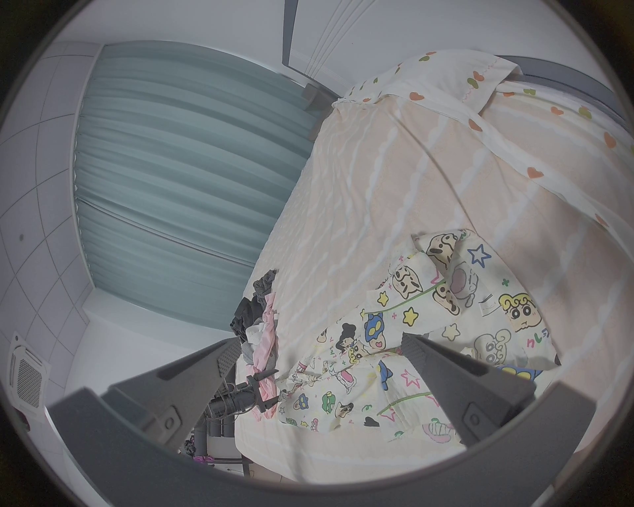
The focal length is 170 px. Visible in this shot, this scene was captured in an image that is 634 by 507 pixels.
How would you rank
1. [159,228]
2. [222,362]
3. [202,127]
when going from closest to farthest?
[222,362]
[202,127]
[159,228]

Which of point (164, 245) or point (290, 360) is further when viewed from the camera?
point (164, 245)

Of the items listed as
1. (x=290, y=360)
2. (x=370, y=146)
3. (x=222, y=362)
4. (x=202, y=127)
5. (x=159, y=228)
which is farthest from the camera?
(x=159, y=228)

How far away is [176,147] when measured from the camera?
0.990 meters

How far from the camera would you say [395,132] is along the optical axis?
0.225 meters

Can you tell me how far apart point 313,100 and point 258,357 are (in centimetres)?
145.7

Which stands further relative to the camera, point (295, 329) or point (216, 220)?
point (216, 220)

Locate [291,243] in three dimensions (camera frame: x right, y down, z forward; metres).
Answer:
(-0.117, -0.050, 0.795)

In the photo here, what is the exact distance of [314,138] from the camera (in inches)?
47.40

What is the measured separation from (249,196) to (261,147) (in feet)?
1.417

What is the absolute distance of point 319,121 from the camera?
111.3cm

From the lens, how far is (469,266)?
0.156 meters

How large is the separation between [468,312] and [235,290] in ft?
7.387

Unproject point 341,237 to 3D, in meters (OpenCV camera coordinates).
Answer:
(0.061, -0.040, 0.407)

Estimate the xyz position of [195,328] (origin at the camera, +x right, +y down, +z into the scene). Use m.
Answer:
(-1.874, 1.166, 2.181)

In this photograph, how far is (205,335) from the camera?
87.13 inches

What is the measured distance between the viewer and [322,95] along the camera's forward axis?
86.9cm

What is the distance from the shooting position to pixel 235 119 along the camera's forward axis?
1030 millimetres

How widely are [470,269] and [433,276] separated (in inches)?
2.32

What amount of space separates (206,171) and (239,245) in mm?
781

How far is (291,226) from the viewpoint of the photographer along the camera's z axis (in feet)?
2.882

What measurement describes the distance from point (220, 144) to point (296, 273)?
125.3cm

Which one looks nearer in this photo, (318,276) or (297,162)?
(318,276)
